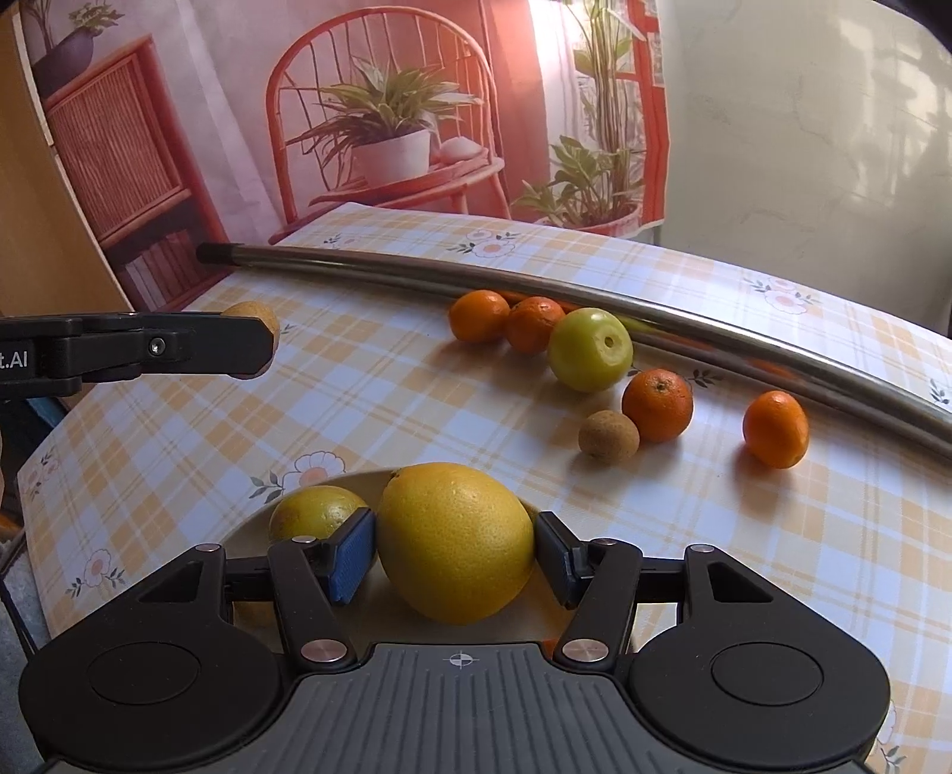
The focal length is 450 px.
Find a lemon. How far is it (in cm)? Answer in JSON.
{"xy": [454, 536], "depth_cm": 11.9}
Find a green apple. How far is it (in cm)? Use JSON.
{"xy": [589, 345], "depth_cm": 22.1}
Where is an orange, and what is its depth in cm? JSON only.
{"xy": [655, 401], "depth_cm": 20.0}
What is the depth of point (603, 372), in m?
0.223
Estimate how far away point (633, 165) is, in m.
0.876
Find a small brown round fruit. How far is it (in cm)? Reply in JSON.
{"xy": [606, 436], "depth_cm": 20.1}
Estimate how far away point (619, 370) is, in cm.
22.5
